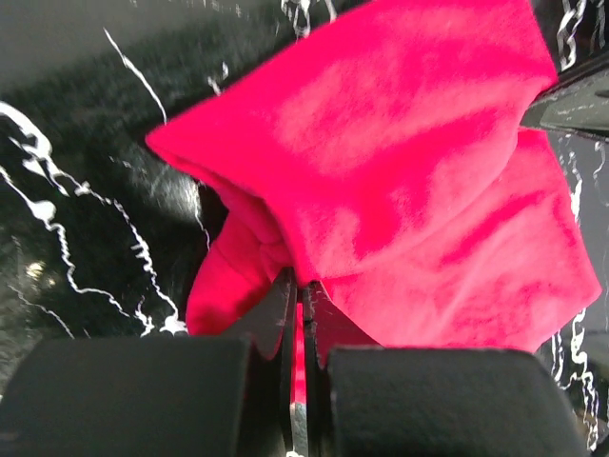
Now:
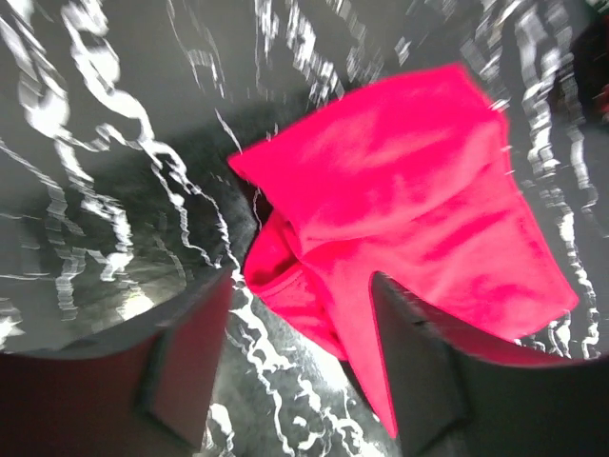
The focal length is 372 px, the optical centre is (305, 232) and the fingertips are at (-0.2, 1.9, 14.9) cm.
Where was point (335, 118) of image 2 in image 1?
[331, 56]
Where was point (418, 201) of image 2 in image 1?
[457, 199]
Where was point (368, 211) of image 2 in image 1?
[399, 224]
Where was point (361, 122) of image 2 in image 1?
[374, 65]
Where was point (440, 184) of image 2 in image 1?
[488, 168]
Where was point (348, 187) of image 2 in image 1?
[364, 182]
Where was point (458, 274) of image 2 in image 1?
[480, 278]
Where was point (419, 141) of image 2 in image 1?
[461, 103]
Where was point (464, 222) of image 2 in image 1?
[490, 208]
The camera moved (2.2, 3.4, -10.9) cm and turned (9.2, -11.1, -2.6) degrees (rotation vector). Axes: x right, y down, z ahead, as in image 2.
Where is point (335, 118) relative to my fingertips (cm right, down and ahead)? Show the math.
In image 1: (331, 56)
Lens distortion: small
Corrected for the turn = (331, 56) rotated by (-9.2, 11.1, 2.6) degrees = (408, 123)
Disparity in x = 408 - 335 = 73 px
Pixels from centre = 408 - 305 = 103 px
Depth = (focal length × move right - pixels from centre × move ahead) / disparity = (372 × 2.2 - 103 × (-10.9)) / 73 = (818.4 - (-1122.7)) / 73 = 1941.1 / 73 = 26.6 cm
Right of the camera = (x - centre x) × depth / focal length = (335 - 305) × 26.6 / 372 = 2.1 cm
Down from the camera = (y - centre y) × depth / focal length = (118 - 232) × 26.6 / 372 = -8.2 cm
From the fingertips = (right, down, depth) - fingertips = (2.1, -8.2, 26.6) - (-0.2, 1.9, 14.9) = (2.3, -10.1, 11.7) cm
If I closed now, would that point be between the fingertips? no
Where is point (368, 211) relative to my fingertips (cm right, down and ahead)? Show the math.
In image 1: (399, 224)
Lens distortion: small
Corrected for the turn = (399, 224) rotated by (-9.2, 11.1, 2.6) degrees = (481, 292)
Disparity in x = 481 - 368 = 113 px
Pixels from centre = 481 - 305 = 176 px
Depth = (focal length × move right - pixels from centre × move ahead) / disparity = (372 × 2.2 - 176 × (-10.9)) / 113 = (818.4 - (-1918.4)) / 113 = 2736.8 / 113 = 24.2 cm
Right of the camera = (x - centre x) × depth / focal length = (368 - 305) × 24.2 / 372 = 4.1 cm
Down from the camera = (y - centre y) × depth / focal length = (211 - 232) × 24.2 / 372 = -1.4 cm
From the fingertips = (right, down, depth) - fingertips = (4.1, -1.4, 24.2) - (-0.2, 1.9, 14.9) = (4.3, -3.3, 9.3) cm
If I closed now, would that point be between the fingertips? no
